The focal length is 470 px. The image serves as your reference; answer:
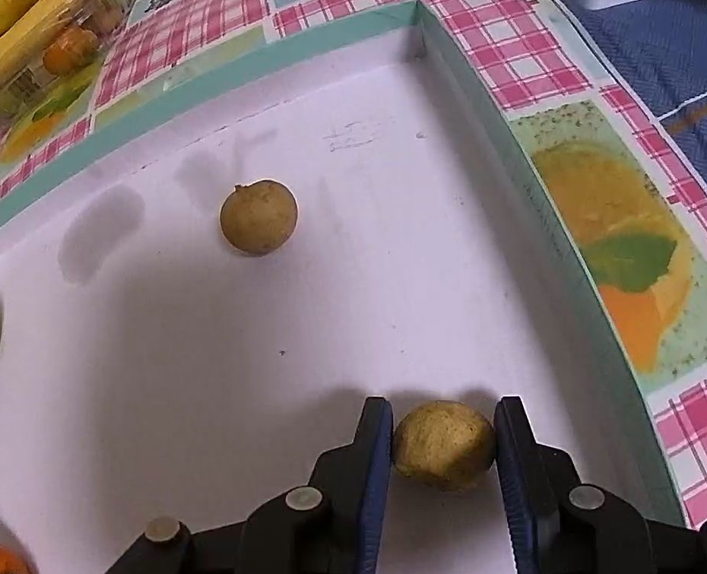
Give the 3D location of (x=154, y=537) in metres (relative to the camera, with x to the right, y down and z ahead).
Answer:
(-0.037, 0.043, 0.068)

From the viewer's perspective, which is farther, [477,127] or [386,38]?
[386,38]

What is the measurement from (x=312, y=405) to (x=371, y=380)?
2.0 cm

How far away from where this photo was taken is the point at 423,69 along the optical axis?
18.1 centimetres

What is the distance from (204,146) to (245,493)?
0.15m

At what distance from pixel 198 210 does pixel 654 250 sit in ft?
0.56

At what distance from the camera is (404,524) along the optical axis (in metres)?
0.12

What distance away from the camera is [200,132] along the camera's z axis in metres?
0.20

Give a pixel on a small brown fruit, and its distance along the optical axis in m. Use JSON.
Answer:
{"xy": [442, 445], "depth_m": 0.104}

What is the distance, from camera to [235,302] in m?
0.16

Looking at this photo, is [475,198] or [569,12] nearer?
[475,198]

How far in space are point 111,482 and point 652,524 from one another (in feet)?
0.56

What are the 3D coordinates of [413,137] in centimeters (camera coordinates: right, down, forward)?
(2.1, -5.6, 16.9)

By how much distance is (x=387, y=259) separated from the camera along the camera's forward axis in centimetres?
15.1

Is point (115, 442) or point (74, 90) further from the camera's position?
point (74, 90)

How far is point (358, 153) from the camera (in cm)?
17.3

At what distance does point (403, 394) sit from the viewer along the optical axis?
0.434ft

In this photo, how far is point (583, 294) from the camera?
10.7 centimetres
